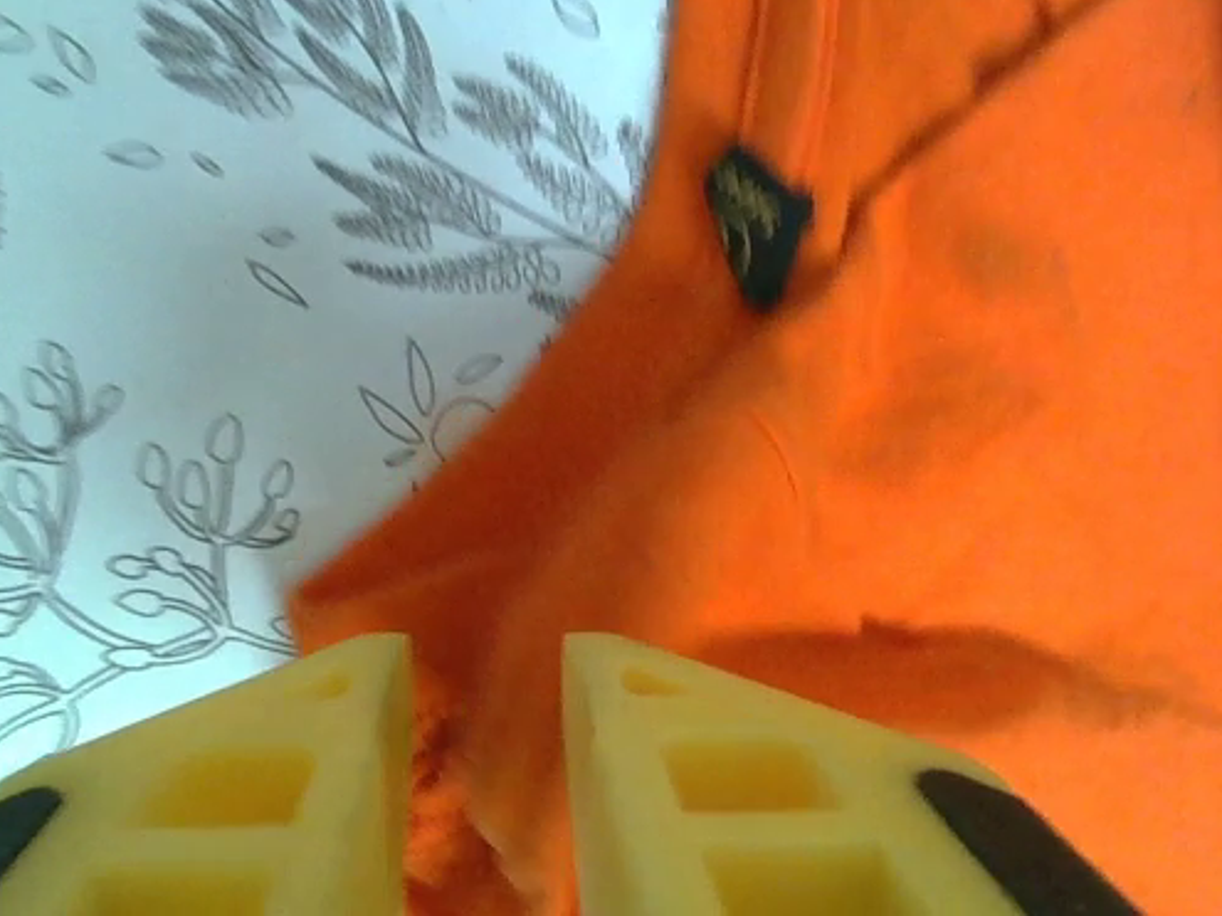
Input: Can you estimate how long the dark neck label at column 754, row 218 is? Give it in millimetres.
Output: Roughly 20mm.
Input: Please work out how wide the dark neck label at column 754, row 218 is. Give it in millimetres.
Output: The dark neck label at column 754, row 218: about 12mm.
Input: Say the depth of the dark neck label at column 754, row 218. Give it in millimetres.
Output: 127mm, roughly.
